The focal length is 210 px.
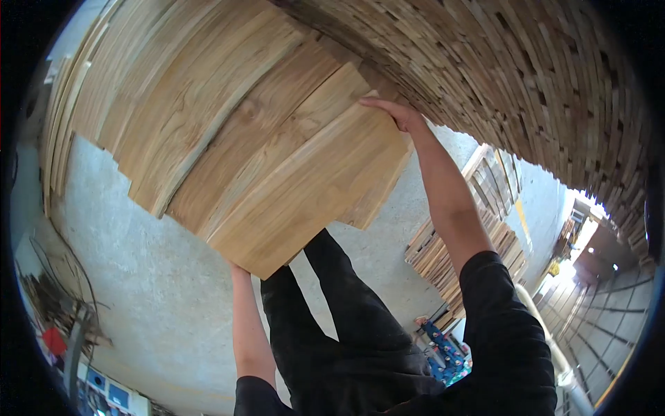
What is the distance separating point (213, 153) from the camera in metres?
0.366

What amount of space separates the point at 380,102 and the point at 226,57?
32.2 centimetres

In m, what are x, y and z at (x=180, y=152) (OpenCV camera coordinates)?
(-0.310, -0.117, 0.329)

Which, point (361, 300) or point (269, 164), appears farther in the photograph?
point (361, 300)

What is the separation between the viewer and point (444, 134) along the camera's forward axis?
1048 millimetres

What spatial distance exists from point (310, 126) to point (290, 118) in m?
0.044

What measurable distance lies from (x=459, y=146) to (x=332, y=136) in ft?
3.495

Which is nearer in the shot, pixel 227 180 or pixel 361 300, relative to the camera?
pixel 227 180

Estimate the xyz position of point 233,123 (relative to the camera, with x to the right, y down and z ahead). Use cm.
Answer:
(-20.0, -17.0, 35.6)

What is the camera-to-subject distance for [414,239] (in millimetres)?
1286

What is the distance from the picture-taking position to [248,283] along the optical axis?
1.524 feet

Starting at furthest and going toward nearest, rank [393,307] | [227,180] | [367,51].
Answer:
1. [393,307]
2. [367,51]
3. [227,180]

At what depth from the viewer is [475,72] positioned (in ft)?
0.843

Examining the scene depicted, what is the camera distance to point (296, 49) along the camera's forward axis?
325 mm

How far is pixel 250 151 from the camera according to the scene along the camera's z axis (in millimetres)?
394

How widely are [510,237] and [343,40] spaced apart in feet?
3.401

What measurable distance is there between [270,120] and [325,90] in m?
0.125

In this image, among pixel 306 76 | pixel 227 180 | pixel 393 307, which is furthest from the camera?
pixel 393 307

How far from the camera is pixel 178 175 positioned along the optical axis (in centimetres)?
34.5

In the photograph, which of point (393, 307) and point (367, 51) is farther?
point (393, 307)

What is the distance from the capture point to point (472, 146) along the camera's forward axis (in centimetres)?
113.2

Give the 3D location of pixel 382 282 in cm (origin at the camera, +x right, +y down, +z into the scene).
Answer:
(32.8, 50.9, 143.2)

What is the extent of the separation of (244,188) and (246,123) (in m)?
0.132
